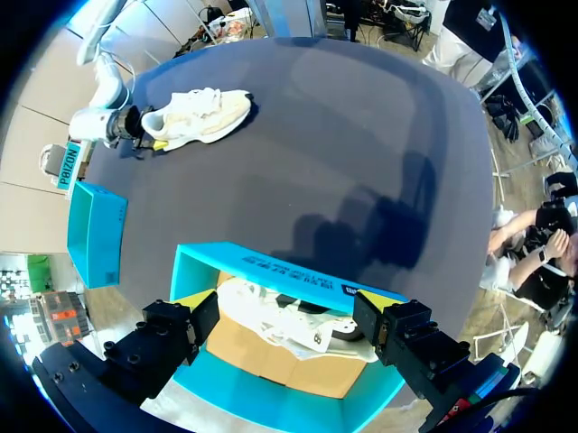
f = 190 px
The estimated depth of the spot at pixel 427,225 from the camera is 30.0 cm.
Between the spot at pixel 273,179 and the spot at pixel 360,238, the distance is 19.8 cm.
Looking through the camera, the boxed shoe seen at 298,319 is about 24.1 cm away.
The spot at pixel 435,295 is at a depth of 28.3 cm.
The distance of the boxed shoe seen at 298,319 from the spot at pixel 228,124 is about 38.9 cm.
